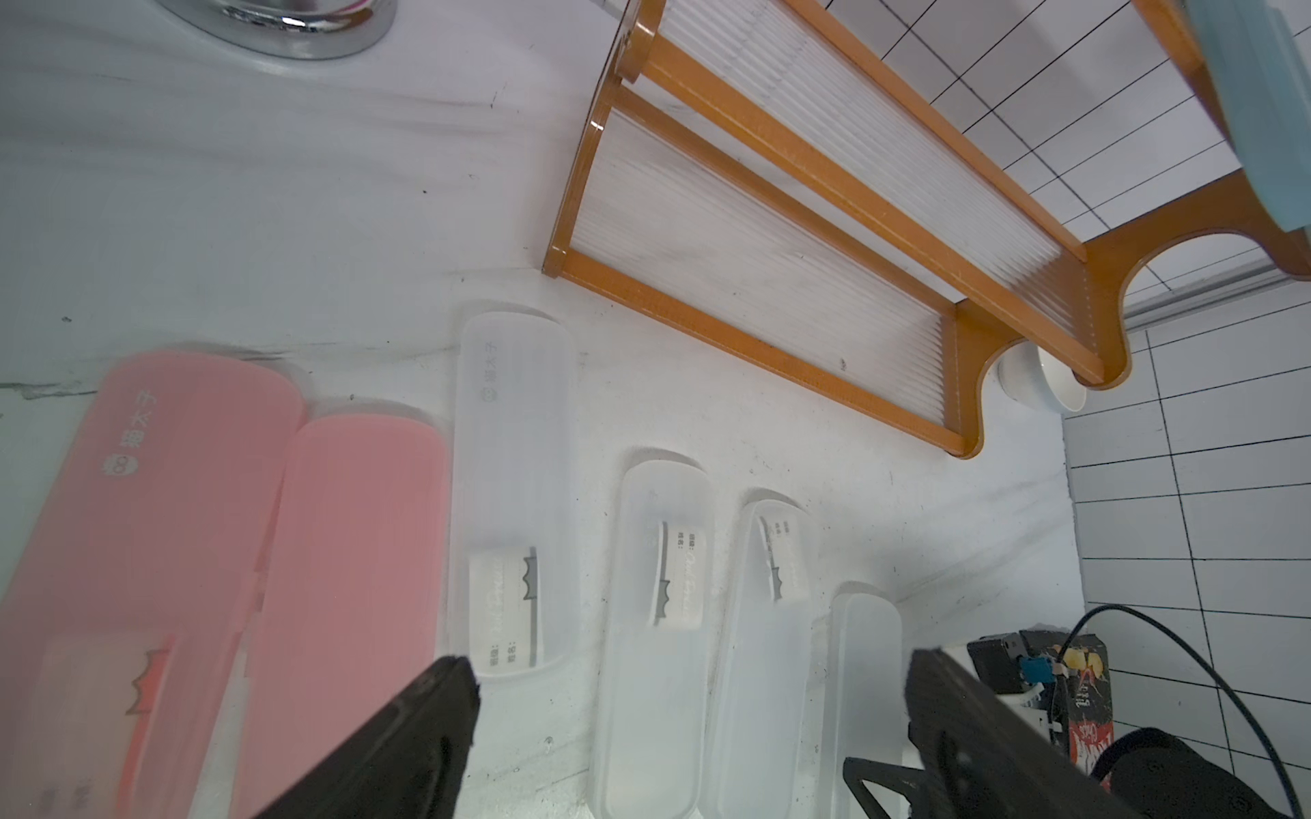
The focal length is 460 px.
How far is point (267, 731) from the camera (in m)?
0.214
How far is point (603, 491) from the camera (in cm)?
33.1
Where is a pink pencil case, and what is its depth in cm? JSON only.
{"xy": [343, 638], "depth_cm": 23.5}
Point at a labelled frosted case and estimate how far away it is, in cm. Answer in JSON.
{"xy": [657, 641], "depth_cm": 32.5}
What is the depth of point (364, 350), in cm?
27.6
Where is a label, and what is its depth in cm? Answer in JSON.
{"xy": [502, 570], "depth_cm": 28.5}
